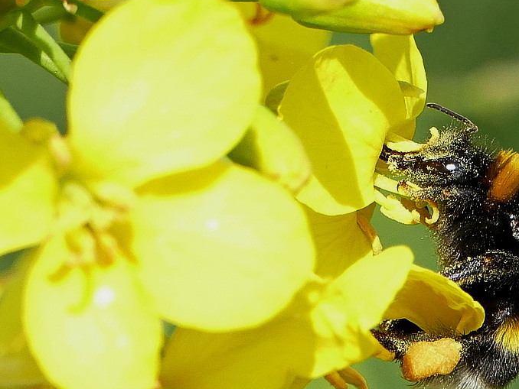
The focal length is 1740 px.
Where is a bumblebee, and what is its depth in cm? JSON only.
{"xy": [490, 261], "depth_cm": 9.4}
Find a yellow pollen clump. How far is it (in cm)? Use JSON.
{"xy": [430, 358], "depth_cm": 9.2}
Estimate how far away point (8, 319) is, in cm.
7.1
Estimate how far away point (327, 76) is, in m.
0.08
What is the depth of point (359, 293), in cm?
7.5
